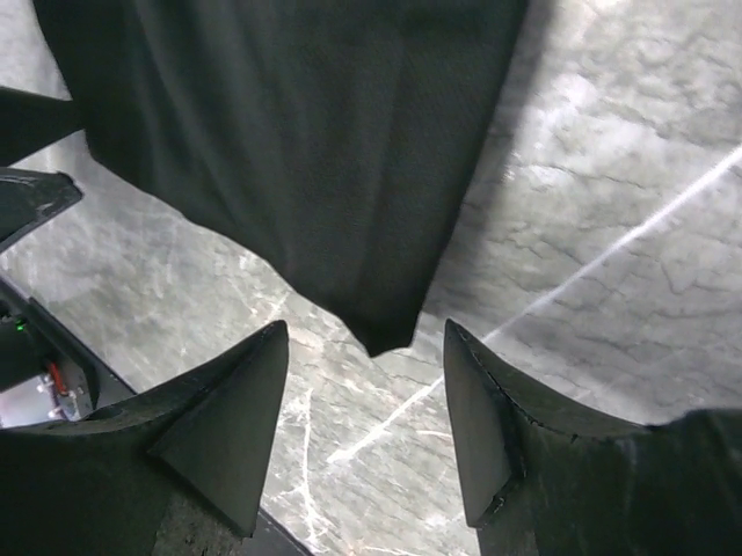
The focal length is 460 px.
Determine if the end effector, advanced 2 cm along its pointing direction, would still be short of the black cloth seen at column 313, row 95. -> Yes
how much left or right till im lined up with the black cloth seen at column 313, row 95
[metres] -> Left: 0.015 m
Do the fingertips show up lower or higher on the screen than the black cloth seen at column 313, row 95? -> Lower
